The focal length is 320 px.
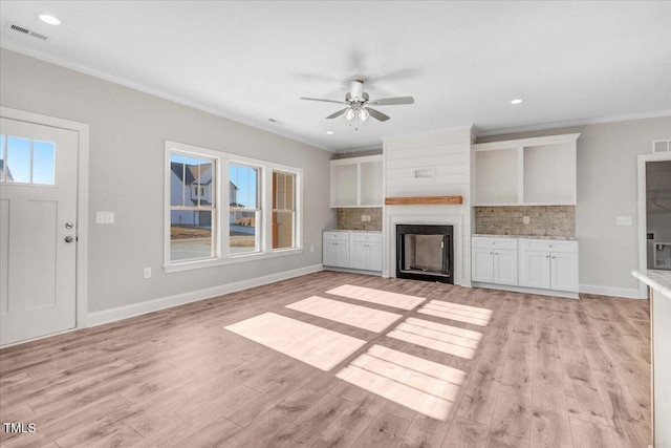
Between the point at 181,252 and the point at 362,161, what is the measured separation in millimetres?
3962

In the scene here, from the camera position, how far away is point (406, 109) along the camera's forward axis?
4.61 m

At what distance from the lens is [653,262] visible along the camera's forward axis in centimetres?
462

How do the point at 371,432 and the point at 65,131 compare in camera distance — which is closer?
the point at 371,432

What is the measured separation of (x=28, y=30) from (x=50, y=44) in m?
0.21

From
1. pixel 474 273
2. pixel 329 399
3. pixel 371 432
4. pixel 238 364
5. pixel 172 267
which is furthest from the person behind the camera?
pixel 474 273

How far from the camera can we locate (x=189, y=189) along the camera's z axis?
14.8ft

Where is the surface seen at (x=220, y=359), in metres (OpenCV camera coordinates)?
(-0.95, 1.12, 2.63)

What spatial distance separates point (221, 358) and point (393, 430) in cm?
155

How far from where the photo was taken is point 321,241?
7.00 m

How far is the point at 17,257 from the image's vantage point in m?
2.91

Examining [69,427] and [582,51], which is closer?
[69,427]

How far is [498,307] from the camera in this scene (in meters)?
4.15

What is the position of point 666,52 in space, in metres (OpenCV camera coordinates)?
(3.10, -1.60, 2.98)

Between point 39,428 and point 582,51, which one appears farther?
point 582,51

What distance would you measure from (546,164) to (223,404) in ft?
18.7

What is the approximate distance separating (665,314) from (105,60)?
4.57m

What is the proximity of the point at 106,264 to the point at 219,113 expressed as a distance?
2541 mm

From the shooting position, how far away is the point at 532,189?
5.33 meters

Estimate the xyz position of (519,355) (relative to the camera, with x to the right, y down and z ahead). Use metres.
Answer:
(1.57, 1.12, 2.72)

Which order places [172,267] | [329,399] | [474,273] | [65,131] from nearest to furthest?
[329,399] < [65,131] < [172,267] < [474,273]

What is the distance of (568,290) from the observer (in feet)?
15.3

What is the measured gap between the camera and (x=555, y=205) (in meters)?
5.13
